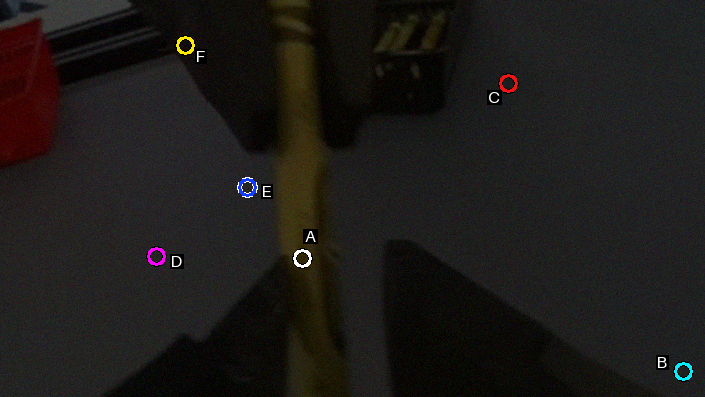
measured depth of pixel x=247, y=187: 16.3 in
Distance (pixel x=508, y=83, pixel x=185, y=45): 13.1 in
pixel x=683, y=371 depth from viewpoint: 11.3 in
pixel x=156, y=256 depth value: 15.3 in
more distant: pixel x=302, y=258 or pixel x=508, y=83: Pixel x=508, y=83
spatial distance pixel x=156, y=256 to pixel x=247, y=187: 2.6 in
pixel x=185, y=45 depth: 5.0 in
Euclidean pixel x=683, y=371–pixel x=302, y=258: 9.0 in
